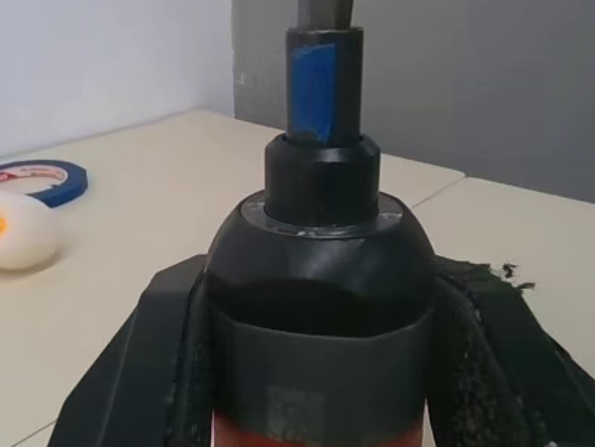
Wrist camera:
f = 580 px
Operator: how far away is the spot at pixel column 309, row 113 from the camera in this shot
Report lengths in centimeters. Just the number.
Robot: 7.5
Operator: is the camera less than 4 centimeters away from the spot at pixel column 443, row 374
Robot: No
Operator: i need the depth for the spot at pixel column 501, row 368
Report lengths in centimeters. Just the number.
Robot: 6.6
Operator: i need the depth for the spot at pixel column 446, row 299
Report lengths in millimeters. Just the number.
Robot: 80
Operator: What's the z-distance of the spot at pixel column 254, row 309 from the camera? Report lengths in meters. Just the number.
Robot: 0.076
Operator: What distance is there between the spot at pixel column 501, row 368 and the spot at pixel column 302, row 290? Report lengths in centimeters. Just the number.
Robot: 2.5
